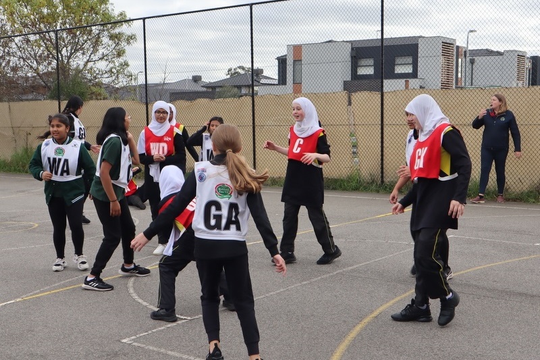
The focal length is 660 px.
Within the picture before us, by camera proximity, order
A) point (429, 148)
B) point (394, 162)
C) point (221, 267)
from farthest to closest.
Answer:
point (394, 162) > point (429, 148) > point (221, 267)

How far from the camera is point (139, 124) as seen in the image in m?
18.5

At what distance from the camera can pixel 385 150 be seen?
1446cm

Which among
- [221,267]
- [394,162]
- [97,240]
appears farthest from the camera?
[394,162]

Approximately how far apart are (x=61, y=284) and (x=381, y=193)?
27.8 ft

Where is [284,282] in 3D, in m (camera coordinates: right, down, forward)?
(0.15, 1.08, 6.91)

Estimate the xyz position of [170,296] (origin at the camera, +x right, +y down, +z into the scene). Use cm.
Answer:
(-86, 101, 566)

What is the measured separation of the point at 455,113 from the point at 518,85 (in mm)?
1359

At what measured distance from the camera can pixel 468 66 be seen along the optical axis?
14992mm

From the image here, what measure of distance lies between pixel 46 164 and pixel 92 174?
52 cm

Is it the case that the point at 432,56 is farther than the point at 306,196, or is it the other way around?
the point at 432,56

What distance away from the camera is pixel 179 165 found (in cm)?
866

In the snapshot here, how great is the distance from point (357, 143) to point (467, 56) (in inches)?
120

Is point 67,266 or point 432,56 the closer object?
point 67,266

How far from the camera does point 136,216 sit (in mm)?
11492

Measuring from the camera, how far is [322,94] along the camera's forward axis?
15.4m

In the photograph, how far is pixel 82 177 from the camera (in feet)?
24.7

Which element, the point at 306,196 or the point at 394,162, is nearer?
the point at 306,196

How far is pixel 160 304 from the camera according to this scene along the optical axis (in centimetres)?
569

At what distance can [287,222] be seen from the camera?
25.3 feet

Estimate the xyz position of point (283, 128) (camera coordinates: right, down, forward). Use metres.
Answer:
(0.32, -1.24, 15.86)

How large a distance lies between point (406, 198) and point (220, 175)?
225cm

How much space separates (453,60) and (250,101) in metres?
4.96
